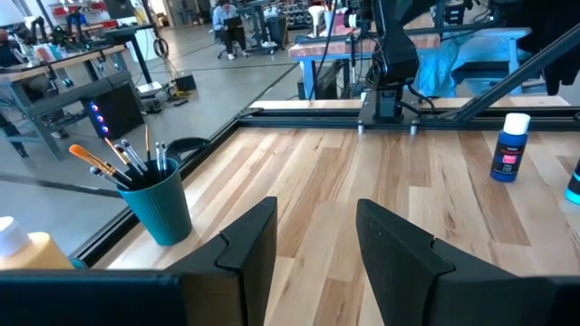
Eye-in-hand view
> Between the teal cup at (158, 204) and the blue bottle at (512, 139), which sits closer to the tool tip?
teal cup
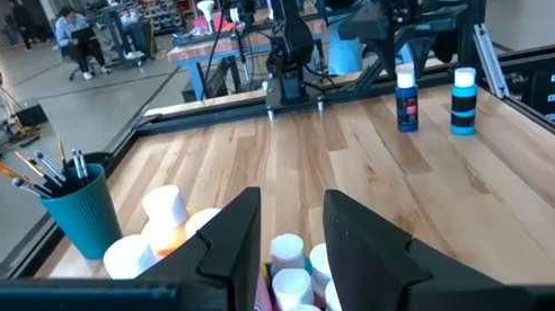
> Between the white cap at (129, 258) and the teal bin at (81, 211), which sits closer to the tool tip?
white cap
